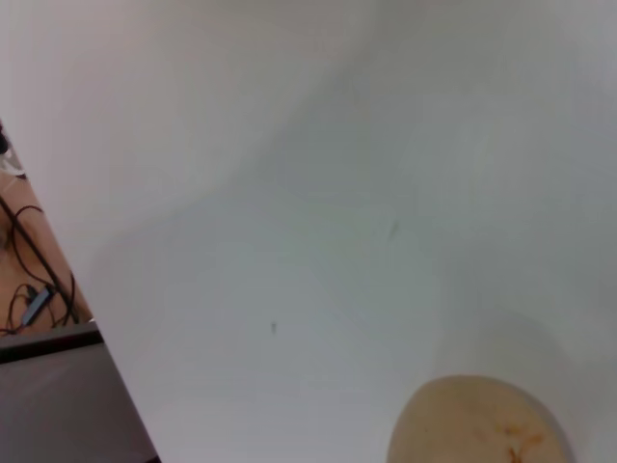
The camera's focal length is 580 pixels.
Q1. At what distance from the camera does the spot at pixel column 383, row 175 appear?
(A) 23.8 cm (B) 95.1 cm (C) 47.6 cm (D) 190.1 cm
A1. (A) 23.8 cm

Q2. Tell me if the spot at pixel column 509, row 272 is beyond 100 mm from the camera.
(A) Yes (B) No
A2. (A) Yes

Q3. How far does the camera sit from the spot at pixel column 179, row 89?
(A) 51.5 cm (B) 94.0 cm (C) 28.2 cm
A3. (C) 28.2 cm

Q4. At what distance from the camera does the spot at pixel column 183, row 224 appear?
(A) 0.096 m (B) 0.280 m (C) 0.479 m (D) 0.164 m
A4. (B) 0.280 m

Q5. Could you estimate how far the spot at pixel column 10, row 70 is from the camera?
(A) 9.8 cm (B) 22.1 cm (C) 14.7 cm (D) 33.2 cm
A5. (D) 33.2 cm

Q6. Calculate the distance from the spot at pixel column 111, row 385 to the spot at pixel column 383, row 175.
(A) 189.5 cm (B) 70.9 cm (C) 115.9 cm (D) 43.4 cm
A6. (D) 43.4 cm

